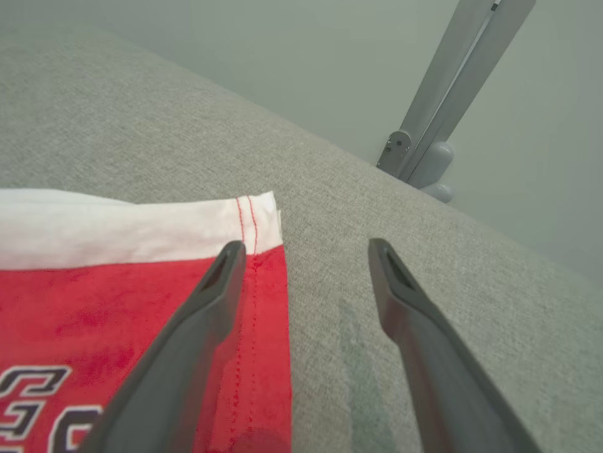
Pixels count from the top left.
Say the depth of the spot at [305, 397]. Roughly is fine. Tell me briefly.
Somewhere near 12 centimeters.
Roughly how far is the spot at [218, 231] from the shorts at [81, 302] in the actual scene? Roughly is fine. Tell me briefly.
6 centimeters
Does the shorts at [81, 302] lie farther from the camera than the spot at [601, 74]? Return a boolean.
false
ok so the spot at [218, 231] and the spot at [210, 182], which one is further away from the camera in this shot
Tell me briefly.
The spot at [210, 182], it's more distant.
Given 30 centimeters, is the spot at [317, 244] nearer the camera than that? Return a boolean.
true
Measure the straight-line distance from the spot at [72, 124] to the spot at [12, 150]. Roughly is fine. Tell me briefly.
Somewhere around 4 centimeters.
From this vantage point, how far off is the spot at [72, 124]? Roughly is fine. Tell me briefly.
Its depth is about 18 centimeters.
